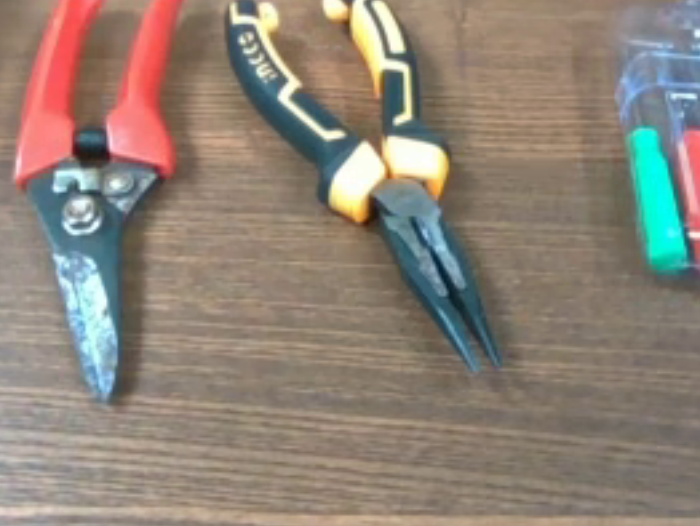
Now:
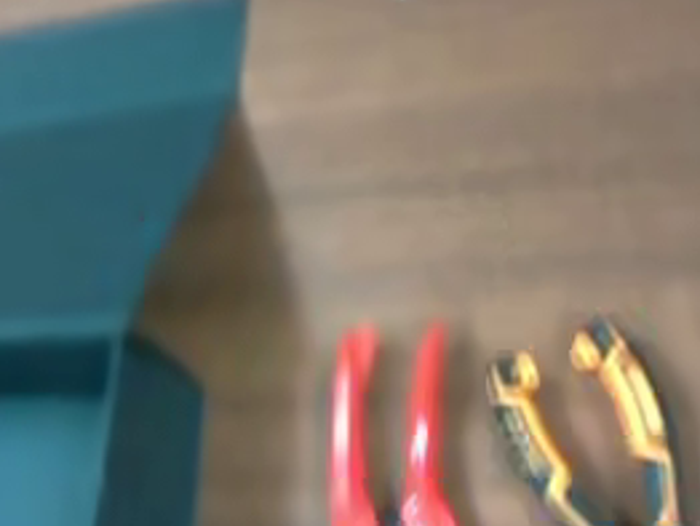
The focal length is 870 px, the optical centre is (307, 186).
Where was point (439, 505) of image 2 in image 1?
[149, 116]
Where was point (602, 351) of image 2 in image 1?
[348, 0]
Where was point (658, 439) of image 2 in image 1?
[399, 57]
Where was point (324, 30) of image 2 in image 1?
out of view
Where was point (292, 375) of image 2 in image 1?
[2, 33]
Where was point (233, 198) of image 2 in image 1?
out of view
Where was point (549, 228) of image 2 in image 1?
out of view
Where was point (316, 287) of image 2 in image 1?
out of view
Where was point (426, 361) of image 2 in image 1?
out of view
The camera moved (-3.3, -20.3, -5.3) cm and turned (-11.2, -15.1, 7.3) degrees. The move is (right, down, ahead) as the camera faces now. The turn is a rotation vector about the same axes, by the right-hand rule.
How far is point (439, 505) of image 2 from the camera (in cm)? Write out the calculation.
In image 1: (149, 116)
Lens distortion: small
With the camera's turn undone = (149, 116) rotated by (11.2, 15.1, -7.3) degrees = (360, -52)
Shift in y = -52 - 505 = -557 px
Pixels from centre = -52 - 186 = -238 px
Depth = (focal length · move down - pixels from centre · move ahead) / shift = (870 · (-20.3) - (-238) · (-5.3)) / (-557) = (-17661 - 1261.4) / (-557) = -18922.4 / (-557) = 34.0 cm
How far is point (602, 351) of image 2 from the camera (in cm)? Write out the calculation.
In image 1: (348, 0)
Lens distortion: small
With the camera's turn undone = (348, 0) rotated by (11.2, 15.1, -7.3) degrees = (558, -222)
Shift in y = -222 - 351 = -573 px
Pixels from centre = -222 - 186 = -408 px
Depth = (focal length · move down - pixels from centre · move ahead) / shift = (870 · (-20.3) - (-408) · (-5.3)) / (-573) = (-17661 - 2162.4) / (-573) = -19823.4 / (-573) = 34.6 cm
